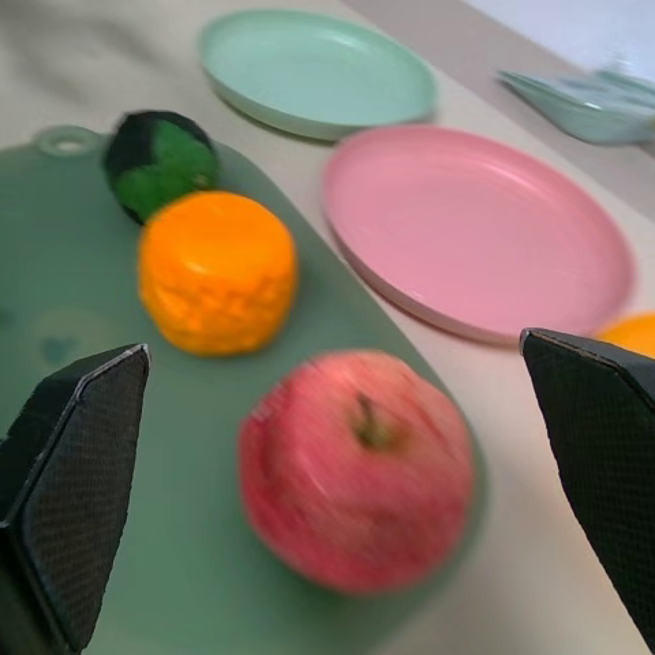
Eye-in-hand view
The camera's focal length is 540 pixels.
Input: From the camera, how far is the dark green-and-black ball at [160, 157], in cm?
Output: 26.6
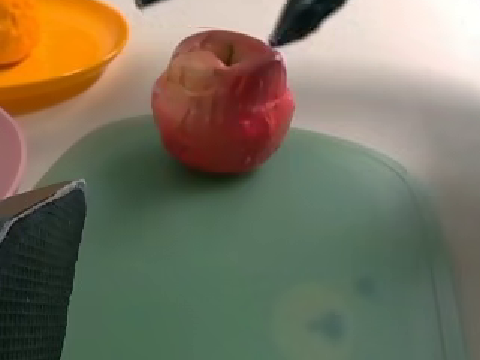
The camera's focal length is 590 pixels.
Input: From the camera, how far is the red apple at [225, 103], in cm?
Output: 29.2
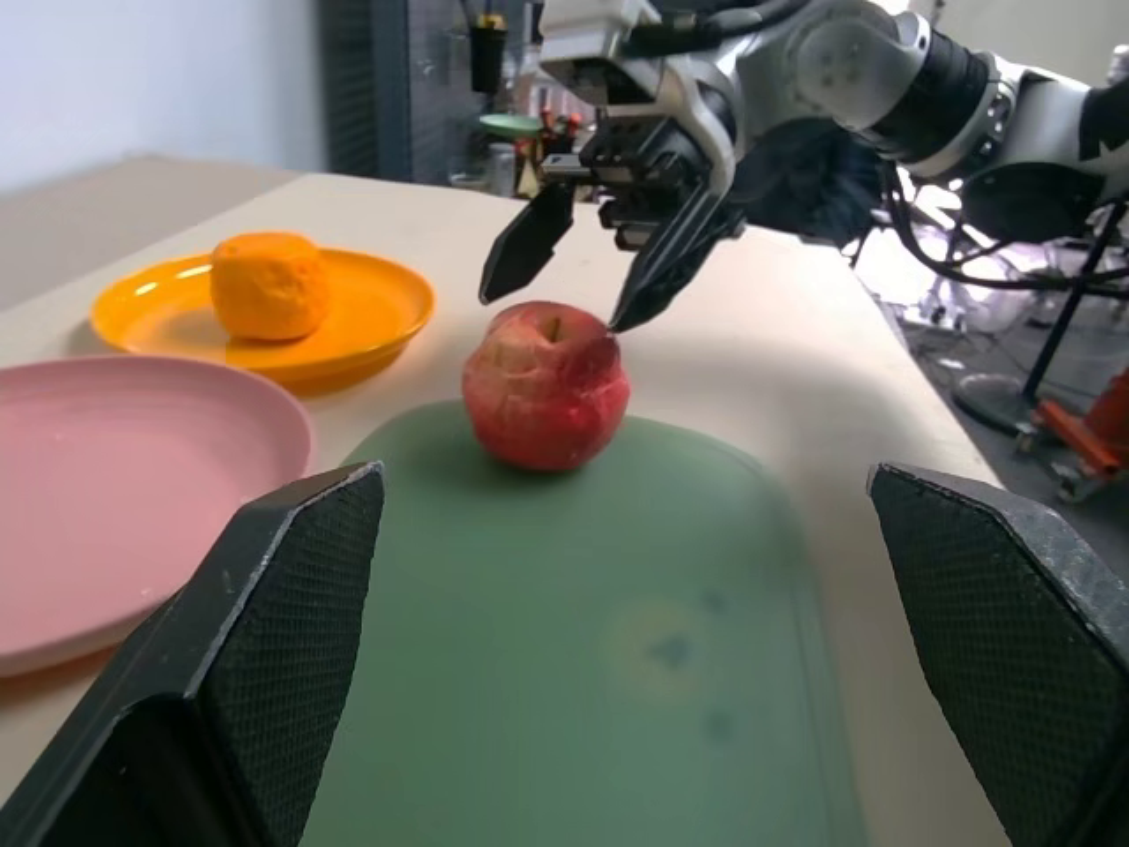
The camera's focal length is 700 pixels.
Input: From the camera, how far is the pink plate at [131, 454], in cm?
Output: 30.1
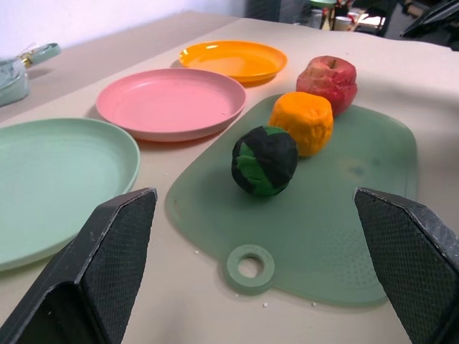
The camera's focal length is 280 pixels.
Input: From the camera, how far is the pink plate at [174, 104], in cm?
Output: 38.6
